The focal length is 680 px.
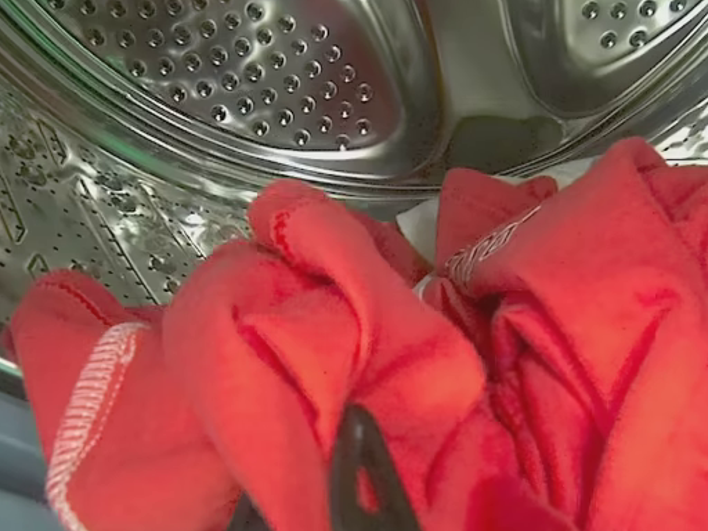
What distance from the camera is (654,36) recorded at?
378mm

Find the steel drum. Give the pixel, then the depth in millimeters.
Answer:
(179,32), 382 millimeters

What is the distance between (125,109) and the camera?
1.296ft

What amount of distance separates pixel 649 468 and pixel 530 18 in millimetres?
319

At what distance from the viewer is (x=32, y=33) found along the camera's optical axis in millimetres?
380

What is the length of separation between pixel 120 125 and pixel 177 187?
4.9 cm

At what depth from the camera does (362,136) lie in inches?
16.55

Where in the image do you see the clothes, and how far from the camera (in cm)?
(693,405), 11.2 cm

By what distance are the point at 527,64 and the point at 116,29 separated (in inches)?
8.87

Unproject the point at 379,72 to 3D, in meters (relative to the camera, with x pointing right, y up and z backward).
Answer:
(0.014, 0.108, -0.403)

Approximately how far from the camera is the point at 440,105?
0.41 m

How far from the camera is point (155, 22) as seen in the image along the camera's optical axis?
0.38 m

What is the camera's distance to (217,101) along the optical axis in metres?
0.40

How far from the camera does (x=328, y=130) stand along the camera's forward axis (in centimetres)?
41.1

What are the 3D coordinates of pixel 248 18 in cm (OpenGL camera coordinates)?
(-5.7, 13.1, -38.0)
